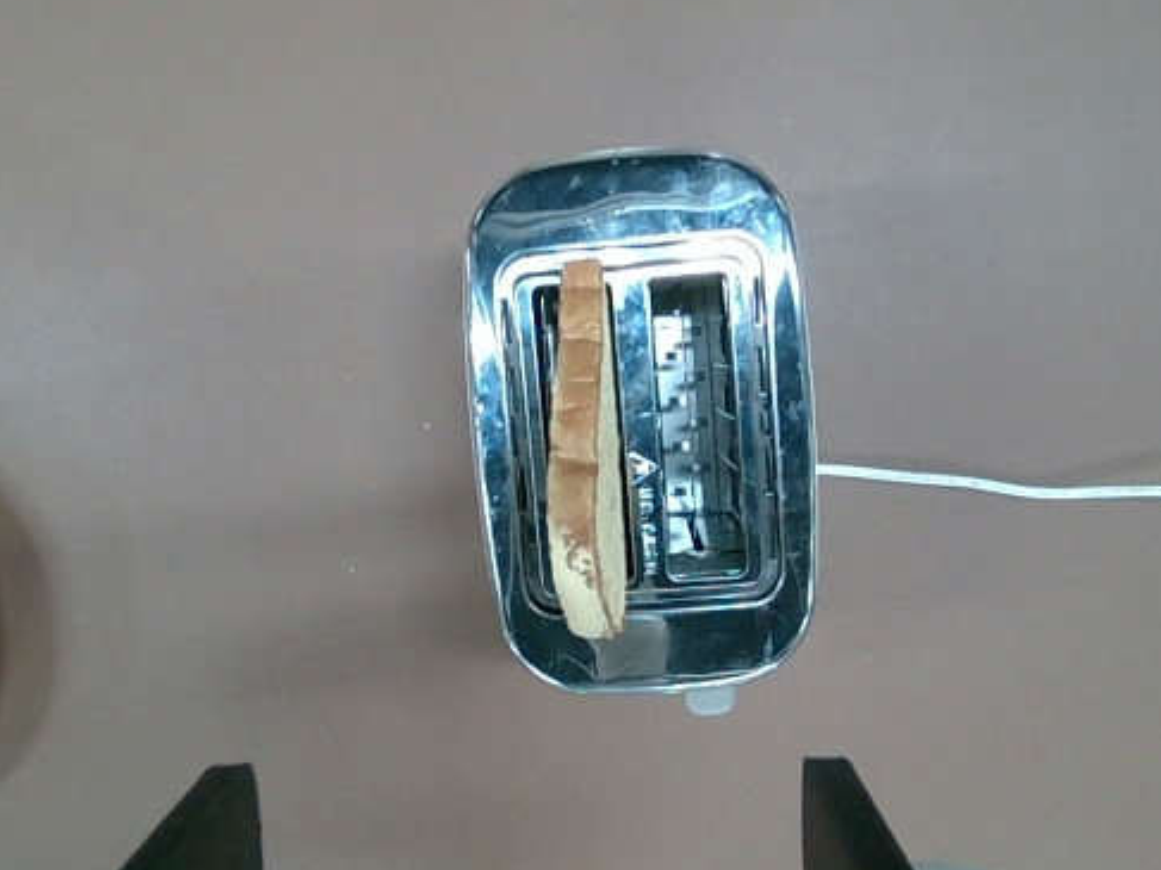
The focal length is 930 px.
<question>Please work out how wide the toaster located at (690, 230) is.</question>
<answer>Something like 15.2 cm.</answer>
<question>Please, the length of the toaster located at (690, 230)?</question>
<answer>Best guess, 24.6 cm.</answer>
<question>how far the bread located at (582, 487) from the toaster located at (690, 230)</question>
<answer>They're about 13.6 cm apart.</answer>
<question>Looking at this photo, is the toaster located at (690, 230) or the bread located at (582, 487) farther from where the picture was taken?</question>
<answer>That would be the toaster.</answer>
